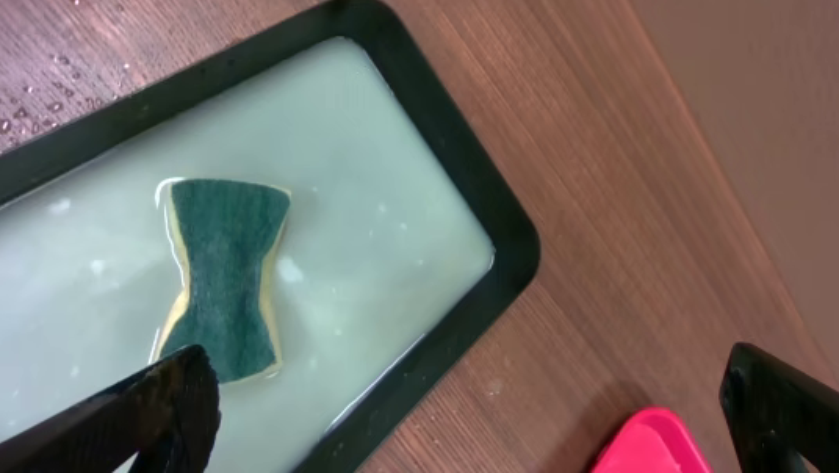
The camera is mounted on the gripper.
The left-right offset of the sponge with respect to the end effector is 4.2 inches to the left.
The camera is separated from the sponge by 8.7 inches.
